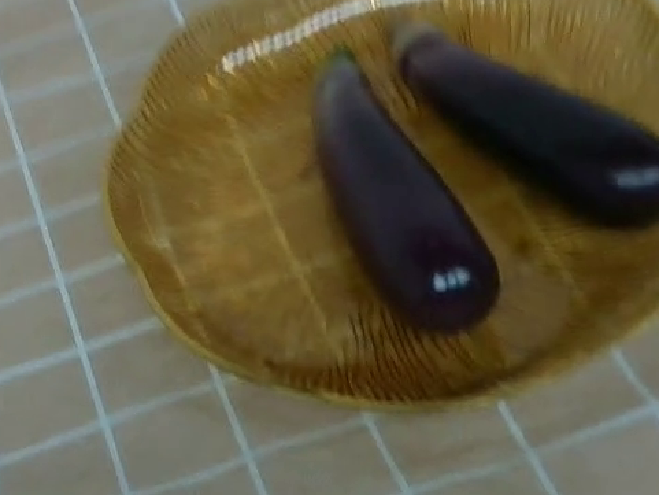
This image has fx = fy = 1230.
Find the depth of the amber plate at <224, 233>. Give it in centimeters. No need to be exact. 53
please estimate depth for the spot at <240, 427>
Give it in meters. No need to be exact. 0.47
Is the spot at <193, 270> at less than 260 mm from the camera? nope
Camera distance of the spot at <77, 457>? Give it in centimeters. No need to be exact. 47
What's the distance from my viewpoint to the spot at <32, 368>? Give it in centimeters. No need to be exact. 50
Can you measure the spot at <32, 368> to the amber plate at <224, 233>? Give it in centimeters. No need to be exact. 10
